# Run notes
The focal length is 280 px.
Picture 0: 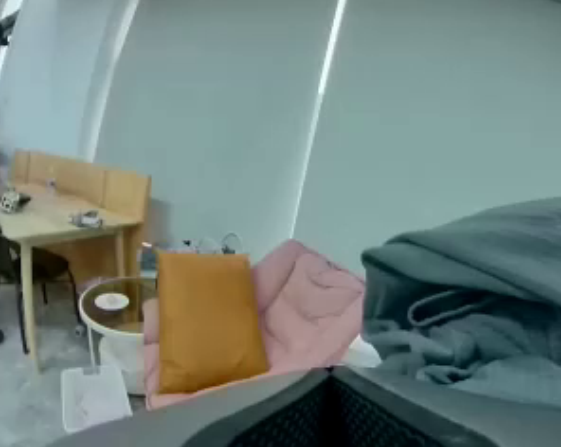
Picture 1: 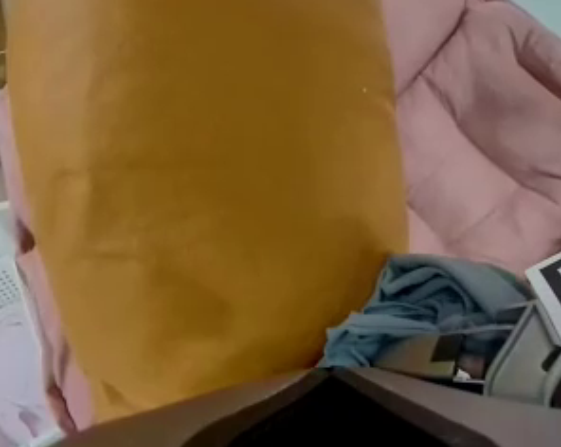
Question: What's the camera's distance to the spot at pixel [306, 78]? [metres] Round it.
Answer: 0.2

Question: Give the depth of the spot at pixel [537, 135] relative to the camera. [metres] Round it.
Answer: 0.3

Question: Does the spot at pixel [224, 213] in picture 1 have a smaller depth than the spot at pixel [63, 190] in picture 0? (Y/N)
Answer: Y

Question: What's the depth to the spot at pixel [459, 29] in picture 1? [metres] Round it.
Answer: 0.4

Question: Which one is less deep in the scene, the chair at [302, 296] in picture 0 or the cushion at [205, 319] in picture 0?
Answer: cushion

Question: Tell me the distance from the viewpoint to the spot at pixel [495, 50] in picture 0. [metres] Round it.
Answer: 1.1

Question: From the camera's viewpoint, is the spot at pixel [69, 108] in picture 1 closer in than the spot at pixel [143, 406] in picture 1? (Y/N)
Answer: Y

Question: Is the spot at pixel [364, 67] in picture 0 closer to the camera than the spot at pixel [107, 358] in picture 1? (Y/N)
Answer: N

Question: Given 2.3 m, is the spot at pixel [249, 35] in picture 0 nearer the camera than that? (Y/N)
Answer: Y

